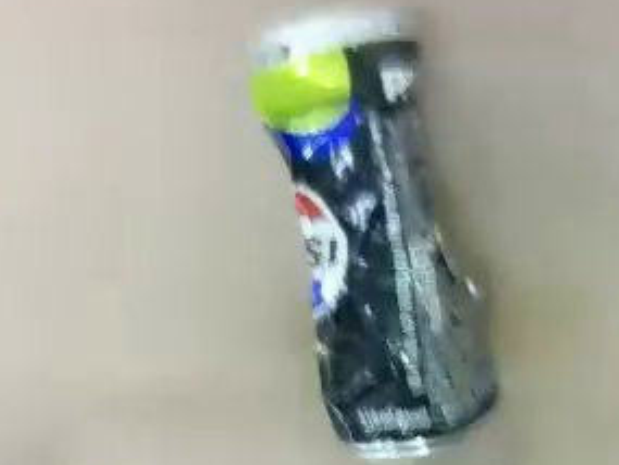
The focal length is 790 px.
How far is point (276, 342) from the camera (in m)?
0.285
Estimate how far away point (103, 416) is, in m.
0.296
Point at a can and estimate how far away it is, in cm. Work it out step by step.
Position in the image: (374, 257)
Opposite edges: (324, 11), (428, 453)
Apparent size = sqrt((428 - 324)^2 + (453 - 11)^2) = 454 px
Actual size ≈ 13.3 cm
Depth = focal length * actual size / apparent size = 790 * 13.3 / 454 = 23.1 cm
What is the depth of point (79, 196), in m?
0.274
